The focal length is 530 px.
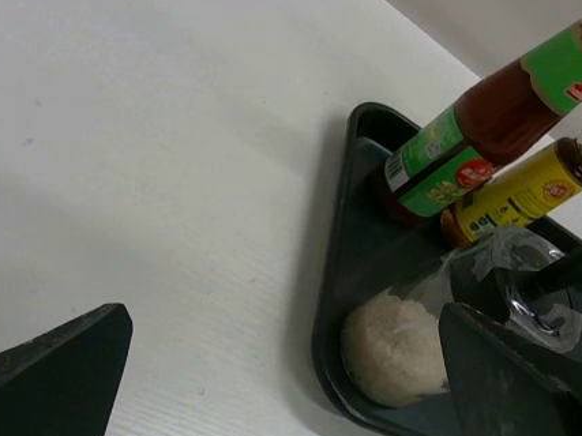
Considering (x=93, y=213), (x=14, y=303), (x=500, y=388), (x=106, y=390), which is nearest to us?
(x=500, y=388)

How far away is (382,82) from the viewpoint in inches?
18.16

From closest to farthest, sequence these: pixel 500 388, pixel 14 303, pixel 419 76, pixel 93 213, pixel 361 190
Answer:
1. pixel 500 388
2. pixel 14 303
3. pixel 93 213
4. pixel 361 190
5. pixel 419 76

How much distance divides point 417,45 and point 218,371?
1.324 feet

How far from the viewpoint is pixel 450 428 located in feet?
1.018

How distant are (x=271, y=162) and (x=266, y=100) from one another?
53mm

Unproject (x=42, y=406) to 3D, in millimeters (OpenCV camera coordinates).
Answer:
(-48, 37, 101)

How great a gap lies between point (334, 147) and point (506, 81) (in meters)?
0.124

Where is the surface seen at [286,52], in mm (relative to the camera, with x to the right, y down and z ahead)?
(-3, -123, 408)

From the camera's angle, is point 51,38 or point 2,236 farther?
point 51,38

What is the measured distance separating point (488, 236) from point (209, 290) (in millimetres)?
138

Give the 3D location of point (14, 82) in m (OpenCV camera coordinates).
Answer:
(-0.138, -0.067, 0.271)

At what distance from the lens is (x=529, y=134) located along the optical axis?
1.004ft

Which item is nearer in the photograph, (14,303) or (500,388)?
(500,388)

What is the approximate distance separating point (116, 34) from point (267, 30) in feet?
0.409

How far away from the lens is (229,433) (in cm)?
24.0

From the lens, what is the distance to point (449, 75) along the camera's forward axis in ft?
1.772

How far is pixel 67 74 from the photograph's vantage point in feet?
0.953

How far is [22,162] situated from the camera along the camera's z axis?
0.252 m

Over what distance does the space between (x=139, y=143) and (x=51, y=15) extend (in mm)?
89

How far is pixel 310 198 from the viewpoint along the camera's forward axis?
0.345 metres

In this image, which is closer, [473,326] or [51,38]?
[473,326]

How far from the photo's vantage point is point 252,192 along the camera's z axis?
321 millimetres
